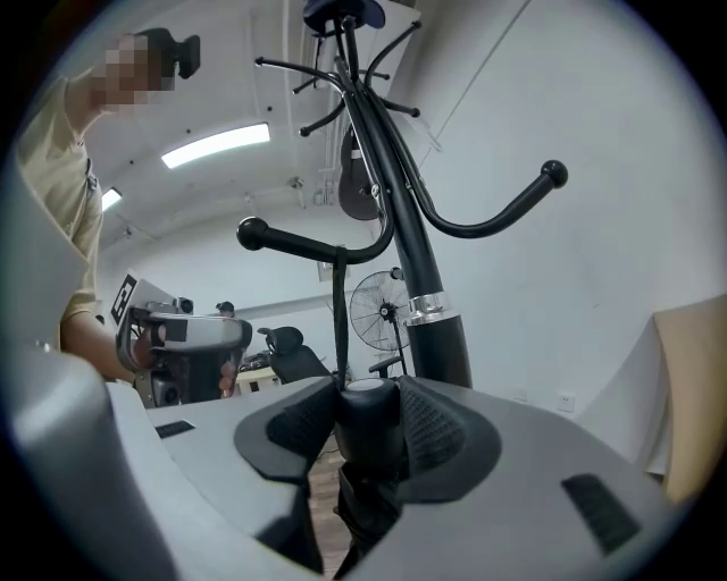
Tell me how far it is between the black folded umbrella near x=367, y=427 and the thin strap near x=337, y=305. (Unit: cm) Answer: 7.7
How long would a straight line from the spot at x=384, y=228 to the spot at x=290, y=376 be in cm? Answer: 73.7
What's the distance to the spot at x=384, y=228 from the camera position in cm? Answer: 14.3
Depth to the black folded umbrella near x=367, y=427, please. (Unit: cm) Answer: 8.8
